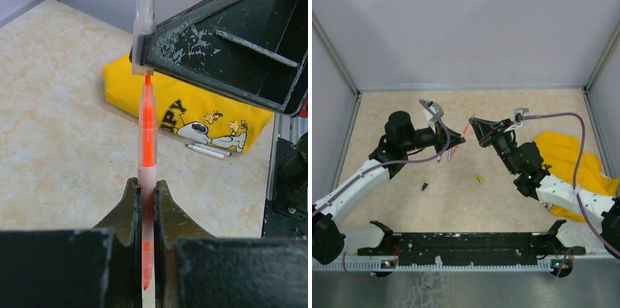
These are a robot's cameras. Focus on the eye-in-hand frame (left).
How far is the point at (30,152) from me, looking through this camera, in millimetres? Leave out the unit. -> 433
Depth reading at the point at (21,133), in millimetres? Leave out the unit. -> 448
If you measured straight from the yellow cloth near (127,80) to the point at (75,54) with a ruler, what would you get, in millimetres? Leave out the unit. -> 173
How far away does the yellow cloth near (127,80) sit from the point where this was shot, in millimetres? Leave out the unit. -> 523
For this image, determine the depth of the point at (157,69). (Unit: millimetres) Leave out the unit. -> 108
What is the distance between the camera and the point at (69,74), in millimetres? Leave out the unit. -> 559
what is distance of the point at (182,27) to the camera
(Unit: millimetres) Leave out the unit. -> 104
